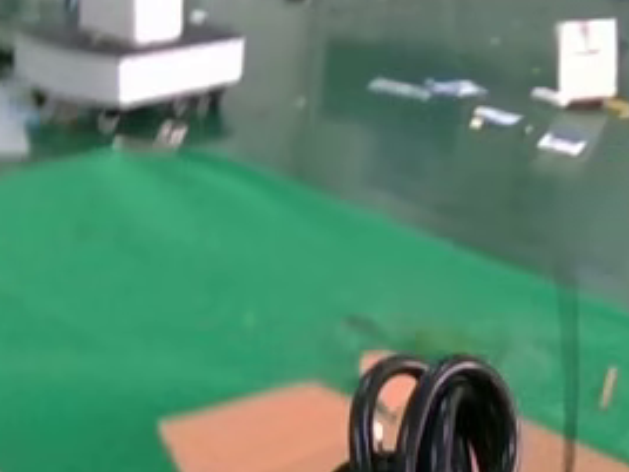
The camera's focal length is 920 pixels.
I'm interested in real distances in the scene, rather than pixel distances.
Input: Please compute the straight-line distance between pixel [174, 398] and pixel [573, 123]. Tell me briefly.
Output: Best guess: 351.6cm.
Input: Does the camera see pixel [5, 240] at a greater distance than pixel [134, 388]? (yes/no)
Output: yes
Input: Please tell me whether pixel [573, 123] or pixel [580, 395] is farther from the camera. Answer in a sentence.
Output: Pixel [573, 123] is further.
